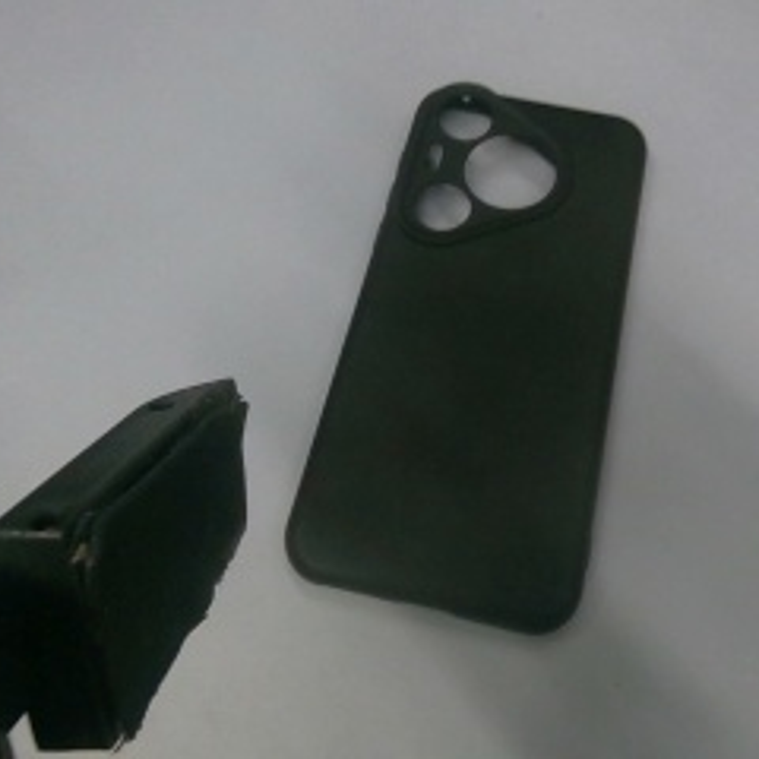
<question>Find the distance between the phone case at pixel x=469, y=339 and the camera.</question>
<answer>Approx. 19.5 cm.</answer>
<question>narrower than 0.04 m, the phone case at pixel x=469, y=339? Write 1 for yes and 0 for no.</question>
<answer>0</answer>
